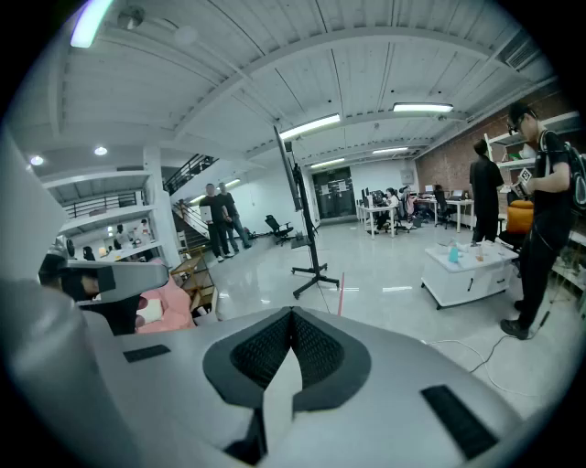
Going by depth from the camera, is the surface at (x=196, y=296) the nearer one relative to the surface at (x=276, y=186)?
A. Yes
B. No
A.
Is the separation between the surface at (x=266, y=130) and the camera under 16 feet?
A. No
B. Yes
B.
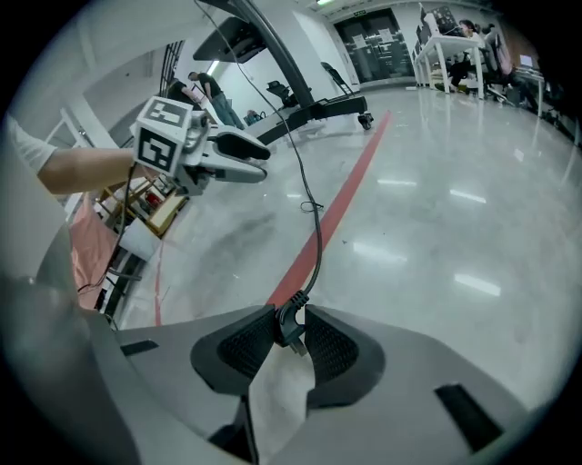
Going by depth from the camera, is the surface at (x=362, y=210) the nearer one relative to the surface at (x=350, y=299)?
A. Yes
B. No
B.
Is the separation between the surface at (x=216, y=311) and the camera under 1 foot?
A. Yes
B. No
A.
